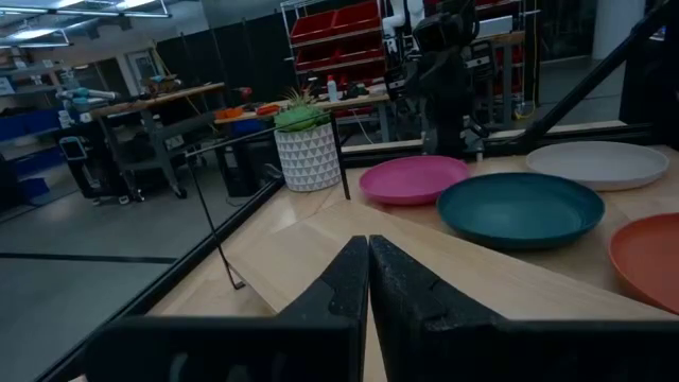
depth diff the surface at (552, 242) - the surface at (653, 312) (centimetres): 13.5
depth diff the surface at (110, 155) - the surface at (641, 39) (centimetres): 288.8
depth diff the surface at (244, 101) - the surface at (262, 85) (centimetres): -81.1
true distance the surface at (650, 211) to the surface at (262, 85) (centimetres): 417.5
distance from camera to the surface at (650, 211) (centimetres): 42.5
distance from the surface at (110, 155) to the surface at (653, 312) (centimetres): 413.7
